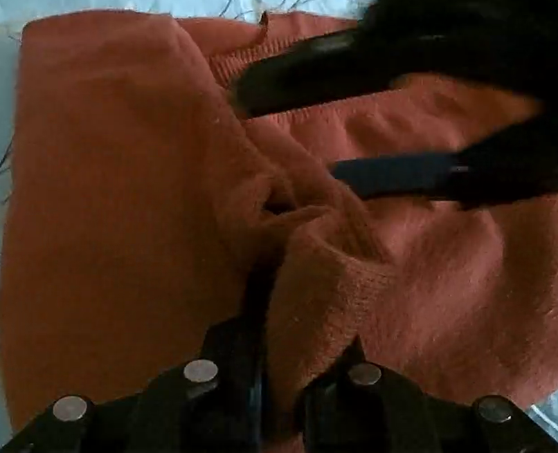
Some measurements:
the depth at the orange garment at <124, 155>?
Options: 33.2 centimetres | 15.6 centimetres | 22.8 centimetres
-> 15.6 centimetres
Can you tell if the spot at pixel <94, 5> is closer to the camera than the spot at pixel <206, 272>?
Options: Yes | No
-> No
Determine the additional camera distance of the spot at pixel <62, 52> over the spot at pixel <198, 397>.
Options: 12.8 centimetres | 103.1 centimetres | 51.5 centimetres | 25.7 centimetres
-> 12.8 centimetres
